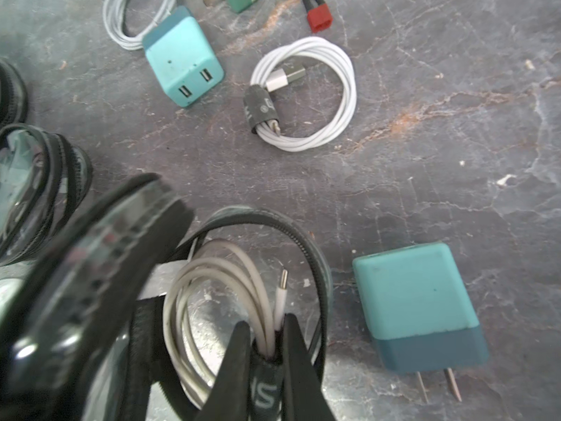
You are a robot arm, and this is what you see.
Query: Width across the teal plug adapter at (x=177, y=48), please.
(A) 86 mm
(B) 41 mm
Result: (B) 41 mm
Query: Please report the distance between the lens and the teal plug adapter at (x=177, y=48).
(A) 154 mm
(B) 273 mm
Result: (A) 154 mm
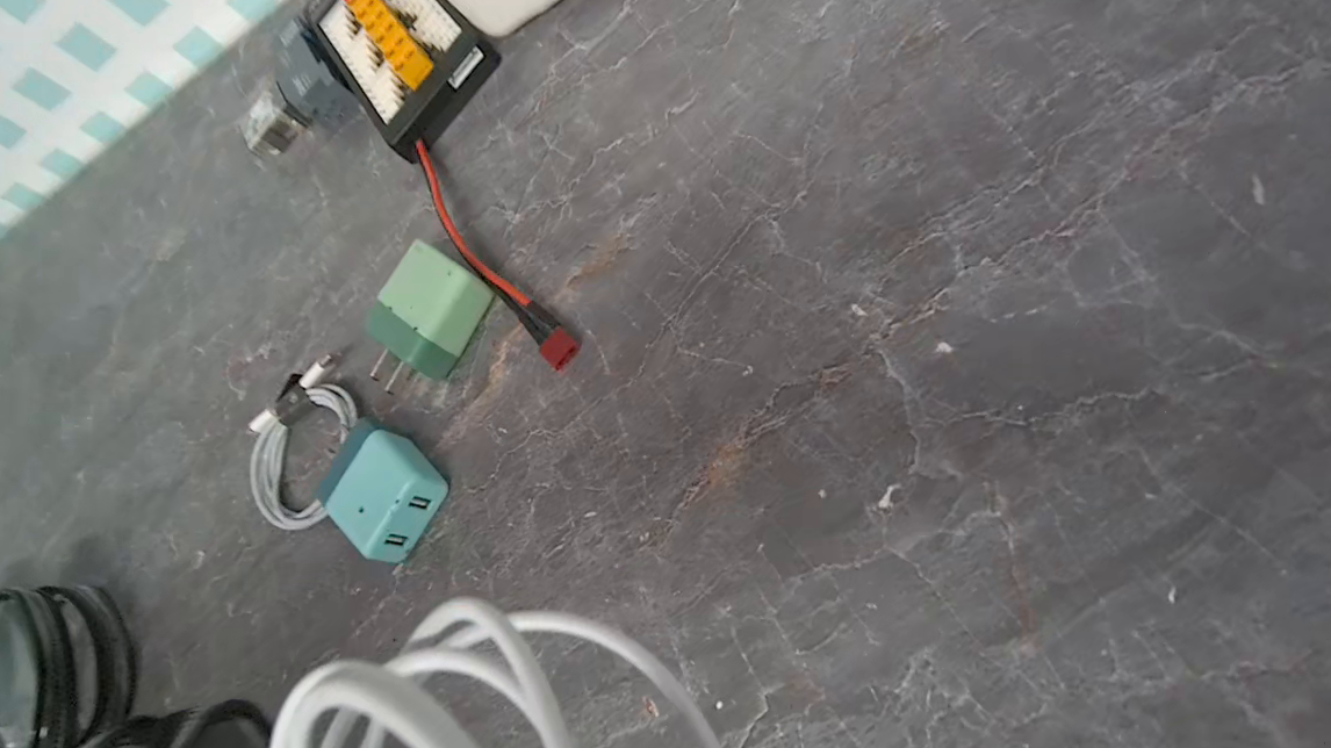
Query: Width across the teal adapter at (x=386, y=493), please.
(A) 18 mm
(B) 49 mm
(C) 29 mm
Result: (B) 49 mm
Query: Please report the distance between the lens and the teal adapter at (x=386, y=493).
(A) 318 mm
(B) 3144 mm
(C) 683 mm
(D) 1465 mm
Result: (A) 318 mm
